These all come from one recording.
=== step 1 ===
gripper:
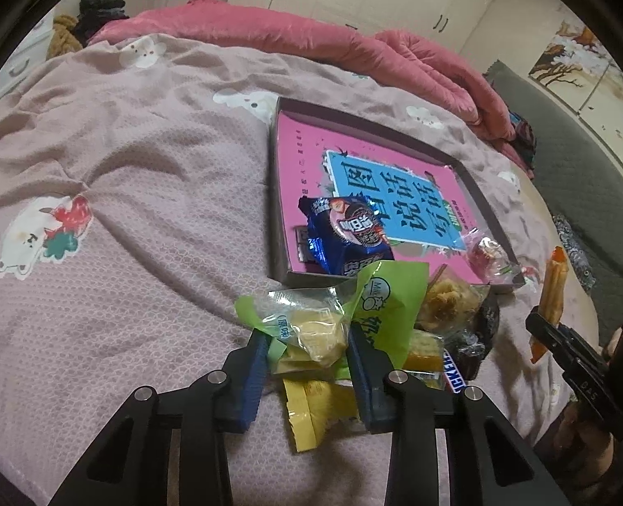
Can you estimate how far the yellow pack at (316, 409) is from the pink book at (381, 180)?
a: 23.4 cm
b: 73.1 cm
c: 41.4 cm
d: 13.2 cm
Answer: a: 23.4 cm
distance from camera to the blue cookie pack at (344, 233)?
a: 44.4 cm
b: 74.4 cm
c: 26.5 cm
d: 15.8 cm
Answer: d: 15.8 cm
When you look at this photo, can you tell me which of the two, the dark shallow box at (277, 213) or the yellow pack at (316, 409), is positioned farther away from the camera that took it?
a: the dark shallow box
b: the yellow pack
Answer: a: the dark shallow box
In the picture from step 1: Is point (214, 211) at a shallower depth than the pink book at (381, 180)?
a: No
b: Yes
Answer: b: Yes
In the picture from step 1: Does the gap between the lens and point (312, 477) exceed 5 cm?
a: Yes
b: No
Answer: a: Yes
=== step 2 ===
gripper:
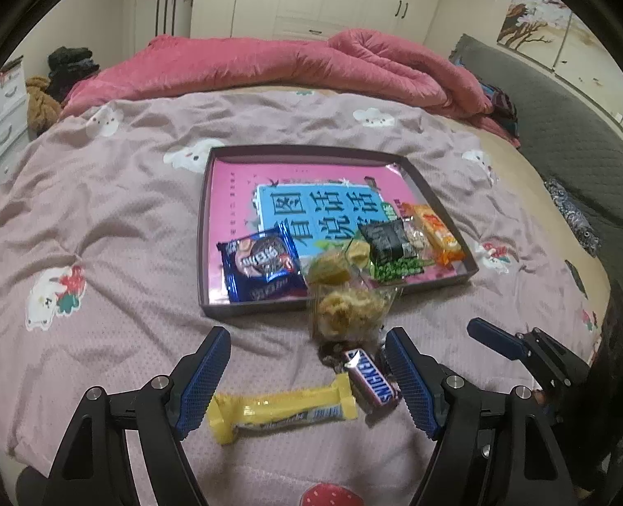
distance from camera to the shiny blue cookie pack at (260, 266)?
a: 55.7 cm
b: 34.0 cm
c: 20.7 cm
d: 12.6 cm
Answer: c: 20.7 cm
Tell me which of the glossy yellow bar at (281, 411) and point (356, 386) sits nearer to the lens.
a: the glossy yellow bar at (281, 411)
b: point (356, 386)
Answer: a: the glossy yellow bar at (281, 411)
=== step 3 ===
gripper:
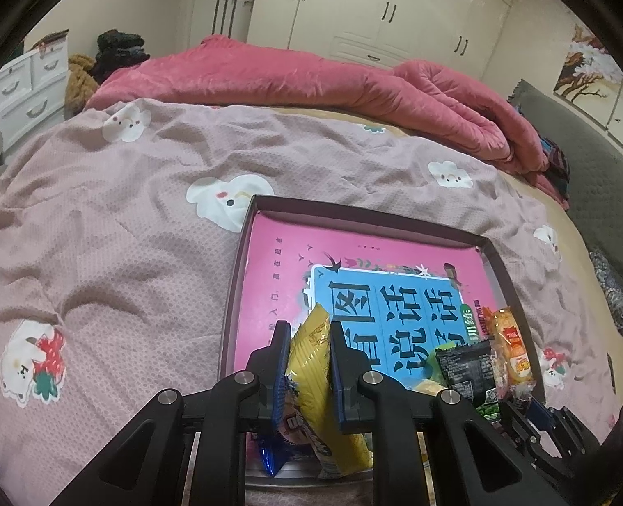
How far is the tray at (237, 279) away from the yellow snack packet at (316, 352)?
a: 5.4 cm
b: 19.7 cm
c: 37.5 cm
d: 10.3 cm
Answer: d: 10.3 cm
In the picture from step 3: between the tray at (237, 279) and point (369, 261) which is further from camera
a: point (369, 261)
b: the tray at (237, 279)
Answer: a: point (369, 261)
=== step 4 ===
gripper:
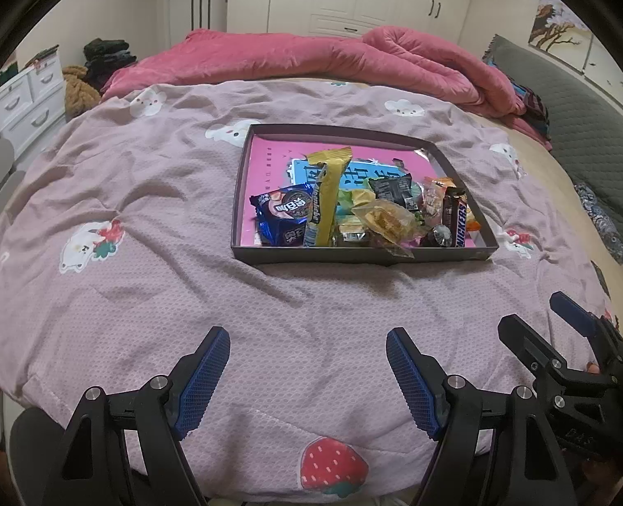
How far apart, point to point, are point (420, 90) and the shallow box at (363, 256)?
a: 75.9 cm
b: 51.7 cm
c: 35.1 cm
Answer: a: 75.9 cm
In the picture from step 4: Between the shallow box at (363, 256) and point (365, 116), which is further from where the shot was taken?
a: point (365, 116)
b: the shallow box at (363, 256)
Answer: a: point (365, 116)
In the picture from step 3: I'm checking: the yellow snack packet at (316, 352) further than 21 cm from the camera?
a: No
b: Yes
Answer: a: No
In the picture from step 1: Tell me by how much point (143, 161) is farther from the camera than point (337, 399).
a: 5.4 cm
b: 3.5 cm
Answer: a: 5.4 cm
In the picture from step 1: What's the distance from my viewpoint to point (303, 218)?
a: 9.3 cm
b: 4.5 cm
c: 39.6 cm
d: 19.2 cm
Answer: d: 19.2 cm
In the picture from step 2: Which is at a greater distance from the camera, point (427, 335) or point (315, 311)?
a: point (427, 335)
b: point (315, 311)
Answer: a: point (427, 335)
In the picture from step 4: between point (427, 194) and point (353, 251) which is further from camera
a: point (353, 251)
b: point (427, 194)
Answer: b: point (427, 194)
